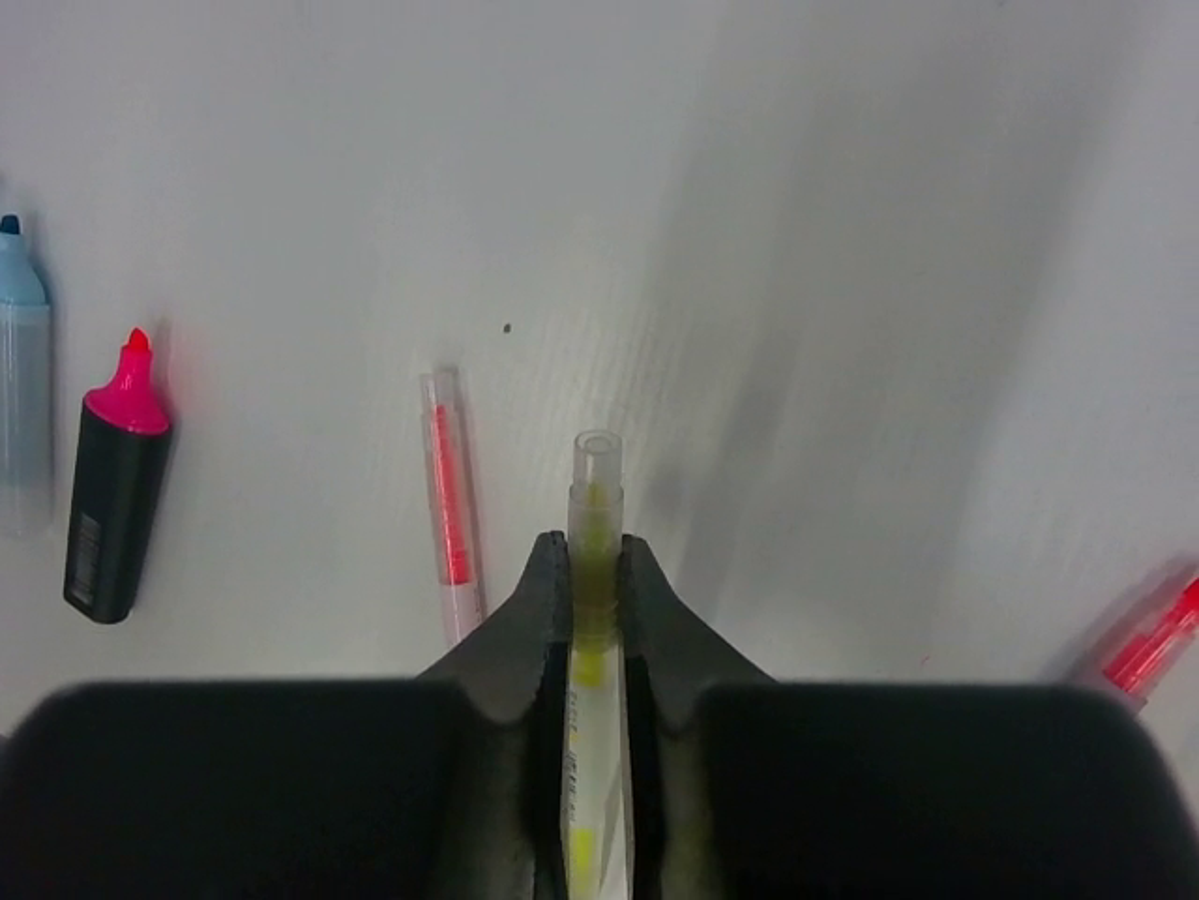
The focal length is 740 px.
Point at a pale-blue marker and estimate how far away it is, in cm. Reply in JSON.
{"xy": [19, 385], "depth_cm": 22.9}
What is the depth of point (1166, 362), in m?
0.134
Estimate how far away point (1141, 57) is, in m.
0.127
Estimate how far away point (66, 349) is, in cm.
23.0
